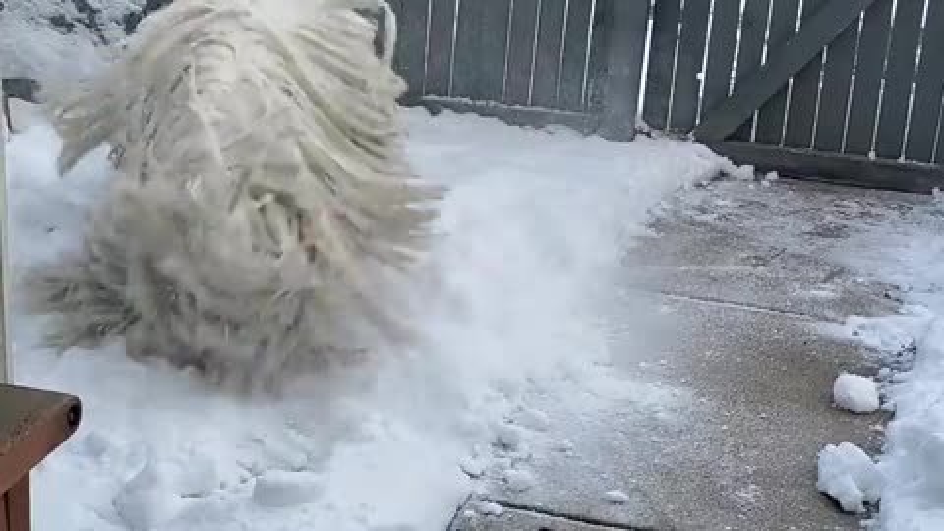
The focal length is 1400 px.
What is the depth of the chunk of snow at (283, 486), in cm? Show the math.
Edges: (252, 488), (323, 488)
Physical span ≈ 13.4 cm
Span in pixels = 323 - 252 = 71 px
Depth = focal length · physical span / span in pixels = 1400 · 13.4 / 71 = 264.2 cm
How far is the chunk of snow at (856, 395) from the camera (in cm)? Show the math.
Edges: (831, 392), (879, 392)
Physical span ≈ 11.5 cm
Span in pixels = 879 - 831 = 48 px
Depth = focal length · physical span / span in pixels = 1400 · 11.5 / 48 = 335.4 cm
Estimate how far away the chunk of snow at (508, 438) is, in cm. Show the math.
Edges: (495, 436), (522, 436)
Physical span ≈ 5.9 cm
Span in pixels = 522 - 495 = 27 px
Depth = focal length · physical span / span in pixels = 1400 · 5.9 / 27 = 305.9 cm
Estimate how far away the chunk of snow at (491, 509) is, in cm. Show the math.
Edges: (476, 507), (503, 511)
Physical span ≈ 5.4 cm
Span in pixels = √((503 - 476)² + (511 - 507)²) = 27 px
Depth = focal length · physical span / span in pixels = 1400 · 5.4 / 27 = 280.0 cm
